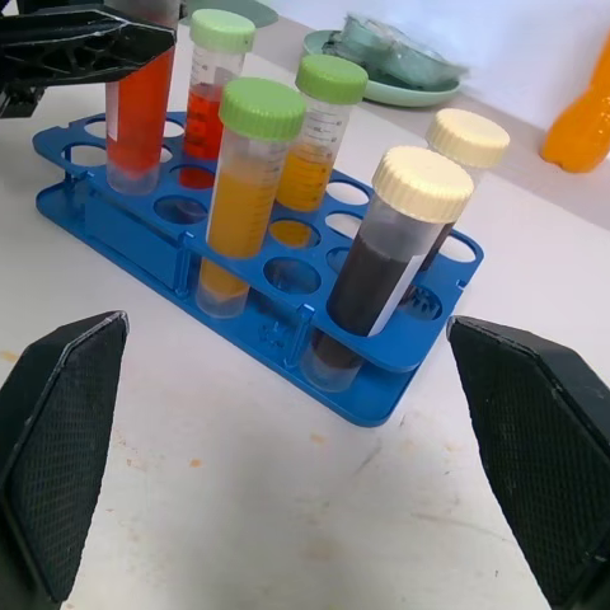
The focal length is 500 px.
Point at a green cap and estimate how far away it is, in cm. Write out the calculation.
Position in the image: (261, 108)
Opposite edges: (221, 101), (303, 117)
Size in the image = √((303 − 221)² + (117 − 101)²) = 84 px
Actual size ≈ 3.2 cm
Depth = focal length × actual size ÷ size in the image = 500 × 3.2 ÷ 84 = 19.0 cm
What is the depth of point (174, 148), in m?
0.306
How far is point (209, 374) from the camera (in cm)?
24.5
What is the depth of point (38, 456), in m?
0.062
